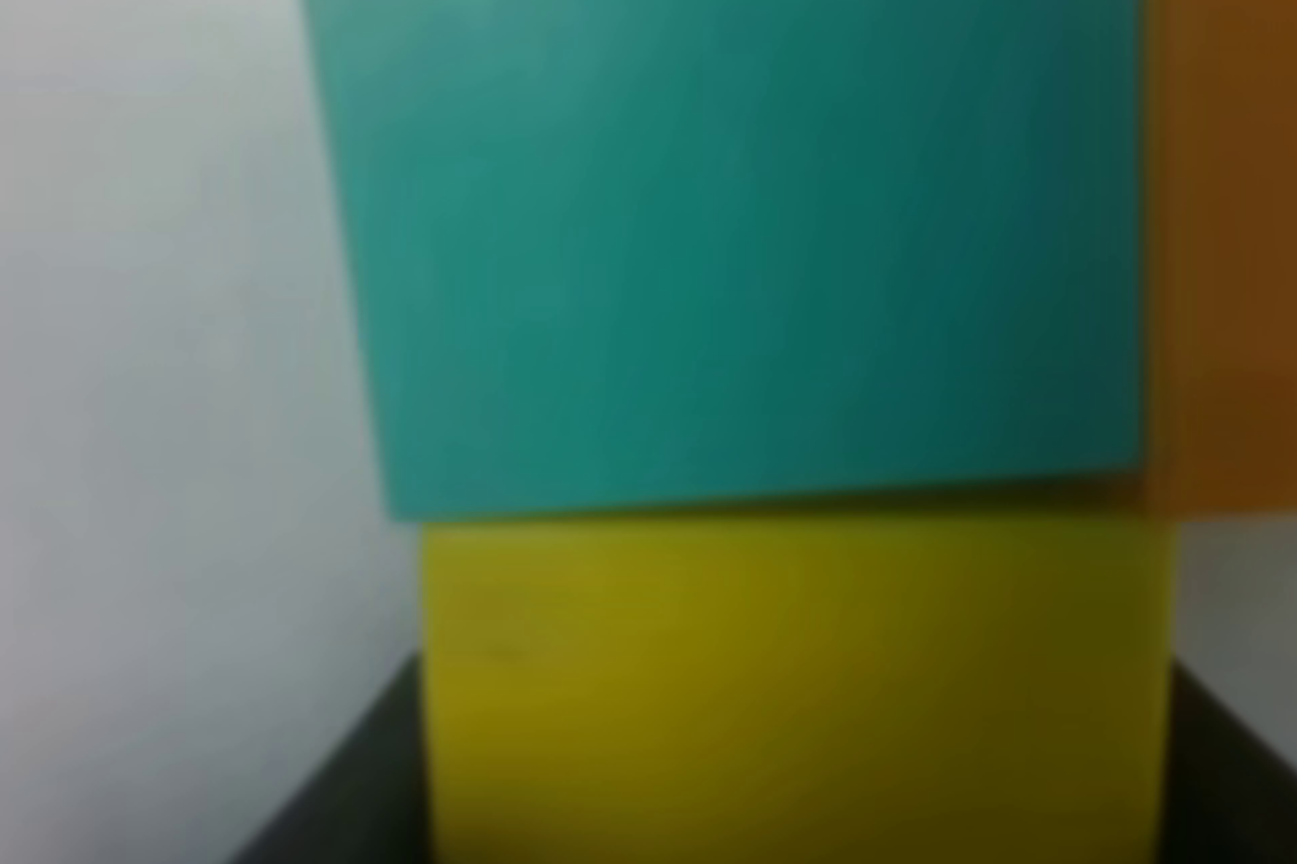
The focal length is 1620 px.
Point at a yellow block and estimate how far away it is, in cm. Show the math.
Pixel: (797, 725)
Endpoints: (426, 732), (1166, 732)
Size in pixels = 1166 - 426 = 740 px
Actual size ~ 4.3 cm
Depth = focal length * actual size / size in pixels = 1620 * 4.3 / 740 = 9.4 cm
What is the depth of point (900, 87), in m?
0.083
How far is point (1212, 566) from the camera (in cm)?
11.5
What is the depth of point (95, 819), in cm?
10.1
